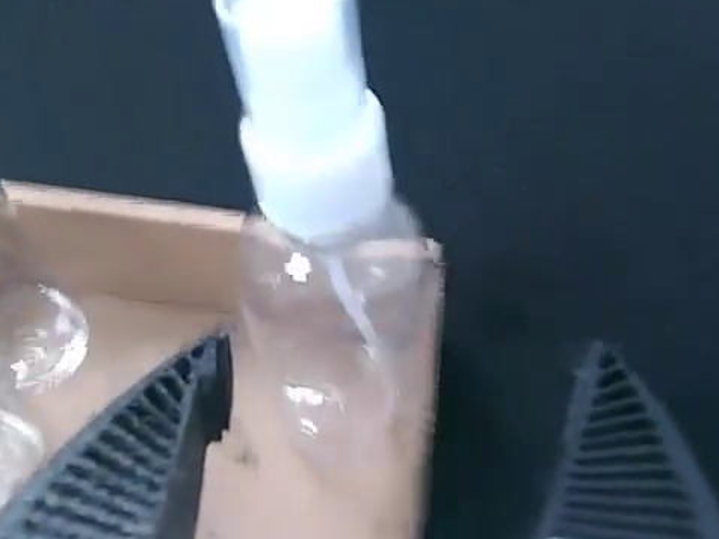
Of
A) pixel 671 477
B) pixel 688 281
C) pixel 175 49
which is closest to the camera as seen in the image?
pixel 671 477

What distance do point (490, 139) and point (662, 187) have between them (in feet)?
0.209

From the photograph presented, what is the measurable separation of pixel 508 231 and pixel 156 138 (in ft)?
0.478

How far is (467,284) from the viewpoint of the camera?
0.240 metres

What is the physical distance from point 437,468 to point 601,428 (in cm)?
11.3

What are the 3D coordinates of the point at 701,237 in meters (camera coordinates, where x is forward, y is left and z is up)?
(0.248, -0.117, 0.011)

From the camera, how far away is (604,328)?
0.230 metres

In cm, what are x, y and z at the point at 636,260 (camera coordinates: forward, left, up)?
(24.4, -9.4, 0.3)

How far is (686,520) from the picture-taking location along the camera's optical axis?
0.085 metres

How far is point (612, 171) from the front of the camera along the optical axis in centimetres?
26.4

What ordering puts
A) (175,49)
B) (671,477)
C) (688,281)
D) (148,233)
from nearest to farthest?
(671,477), (148,233), (688,281), (175,49)

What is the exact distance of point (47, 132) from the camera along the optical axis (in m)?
0.282

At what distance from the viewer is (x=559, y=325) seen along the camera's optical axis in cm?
23.1

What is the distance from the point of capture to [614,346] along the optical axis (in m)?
0.227

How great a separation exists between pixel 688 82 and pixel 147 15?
238 millimetres

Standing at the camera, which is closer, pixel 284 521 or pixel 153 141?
pixel 284 521

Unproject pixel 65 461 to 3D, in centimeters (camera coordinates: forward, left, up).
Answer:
(9.2, 4.0, -2.6)

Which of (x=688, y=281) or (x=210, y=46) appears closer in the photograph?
(x=688, y=281)

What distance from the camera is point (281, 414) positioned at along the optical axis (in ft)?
0.687

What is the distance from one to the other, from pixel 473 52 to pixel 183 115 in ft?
0.417

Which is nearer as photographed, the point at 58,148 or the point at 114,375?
the point at 114,375

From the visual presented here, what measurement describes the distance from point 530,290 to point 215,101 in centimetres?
15.2

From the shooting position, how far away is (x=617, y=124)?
0.277 metres
